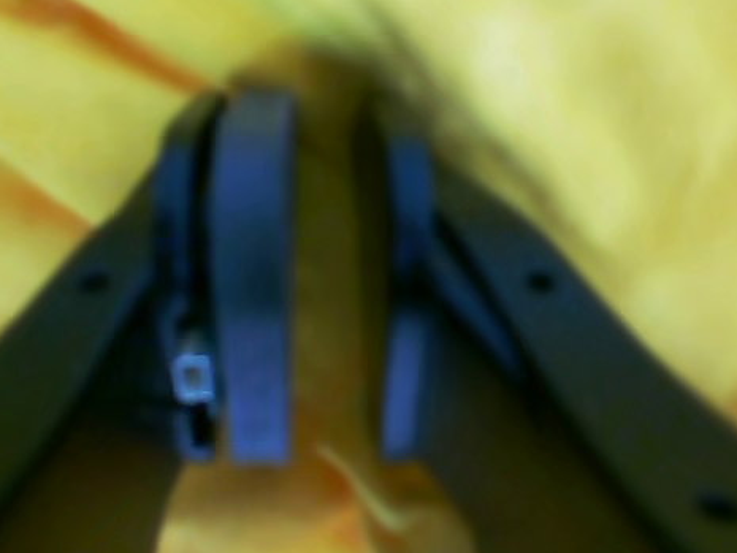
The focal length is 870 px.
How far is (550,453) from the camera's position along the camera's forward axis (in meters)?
0.073

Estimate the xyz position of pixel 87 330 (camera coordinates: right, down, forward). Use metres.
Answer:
(-0.024, 0.004, 0.073)

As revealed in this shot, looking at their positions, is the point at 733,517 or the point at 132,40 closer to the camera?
the point at 733,517

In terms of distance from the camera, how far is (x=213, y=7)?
4.26 inches

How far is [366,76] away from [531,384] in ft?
0.169

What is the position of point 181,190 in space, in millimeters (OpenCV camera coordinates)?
(-20, -9, 90)

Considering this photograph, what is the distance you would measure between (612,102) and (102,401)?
6.9cm

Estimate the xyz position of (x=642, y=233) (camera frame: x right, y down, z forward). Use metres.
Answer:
(0.034, -0.006, 0.109)

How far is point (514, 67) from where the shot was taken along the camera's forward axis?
0.104m

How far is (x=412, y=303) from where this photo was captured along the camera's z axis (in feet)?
0.308

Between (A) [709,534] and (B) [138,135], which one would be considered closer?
(A) [709,534]

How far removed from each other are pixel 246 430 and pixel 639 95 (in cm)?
6.1

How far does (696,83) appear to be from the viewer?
0.345 ft

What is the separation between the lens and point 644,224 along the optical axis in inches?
4.29

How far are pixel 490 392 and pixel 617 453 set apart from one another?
0.065 feet

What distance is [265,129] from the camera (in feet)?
0.311

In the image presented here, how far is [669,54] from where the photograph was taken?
10.4 centimetres

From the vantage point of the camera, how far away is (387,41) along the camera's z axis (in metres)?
0.106

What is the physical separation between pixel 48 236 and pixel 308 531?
53mm

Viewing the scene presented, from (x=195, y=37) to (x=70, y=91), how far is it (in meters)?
0.018
